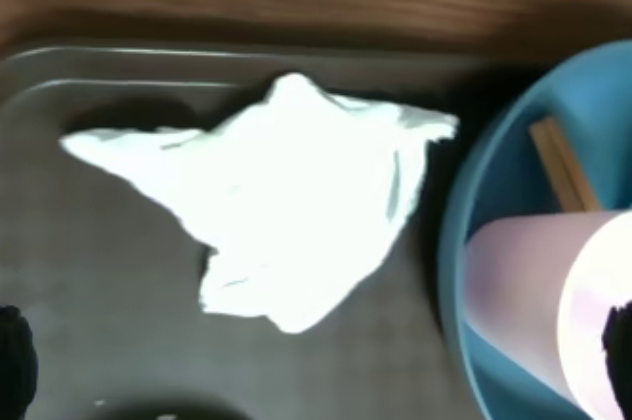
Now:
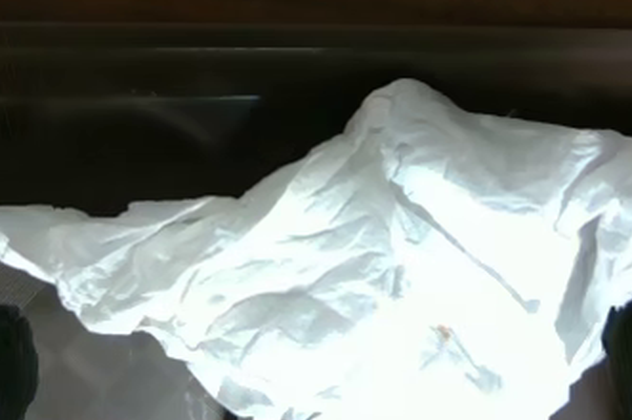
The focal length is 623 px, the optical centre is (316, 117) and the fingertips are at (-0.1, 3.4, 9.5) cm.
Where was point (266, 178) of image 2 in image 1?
[223, 121]
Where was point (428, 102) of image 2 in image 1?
[308, 86]
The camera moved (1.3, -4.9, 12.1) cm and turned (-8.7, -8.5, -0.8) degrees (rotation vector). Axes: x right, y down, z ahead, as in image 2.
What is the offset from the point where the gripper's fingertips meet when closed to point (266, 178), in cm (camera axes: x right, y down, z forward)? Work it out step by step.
Match in image 1: (223, 121)
Lens distortion: small
Without the rotation = (223, 121) rotated by (8.7, 8.5, 0.8) degrees = (316, 25)
Shift in y = 25 - 178 = -153 px
Pixels from centre = 25 - 117 = -92 px
Depth = (focal length × move down - pixels from centre × move ahead) / shift = (623 × (-4.9) - (-92) × 12.1) / (-153) = (-3052.7 - (-1113.2)) / (-153) = -1939.5 / (-153) = 12.7 cm
Right of the camera = (x - centre x) × depth / focal length = (266 - 316) × 12.7 / 623 = -1.0 cm
Down from the camera = (y - centre y) × depth / focal length = (178 - 117) × 12.7 / 623 = 1.2 cm
From the fingertips = (right, down, depth) - fingertips = (-1.0, 1.2, 12.7) - (-0.1, 3.4, 9.5) = (-0.9, -2.2, 3.2) cm
Is that point where the fingertips would close? no
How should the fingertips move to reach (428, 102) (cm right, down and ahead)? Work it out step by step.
Match in image 1: (308, 86)
Lens distortion: small
Without the rotation = (308, 86) rotated by (8.7, 8.5, 0.8) degrees = (403, -11)
Shift in y = -11 - 102 = -113 px
Pixels from centre = -11 - 117 = -128 px
Depth = (focal length × move down - pixels from centre × move ahead) / shift = (623 × (-4.9) - (-128) × 12.1) / (-113) = (-3052.7 - (-1548.8)) / (-113) = -1503.9 / (-113) = 13.3 cm
Right of the camera = (x - centre x) × depth / focal length = (428 - 316) × 13.3 / 623 = 2.4 cm
Down from the camera = (y - centre y) × depth / focal length = (102 - 117) × 13.3 / 623 = -0.3 cm
From the fingertips = (right, down, depth) - fingertips = (2.4, -0.3, 13.3) - (-0.1, 3.4, 9.5) = (2.5, -3.7, 3.8) cm
Is that point where the fingertips would close? no
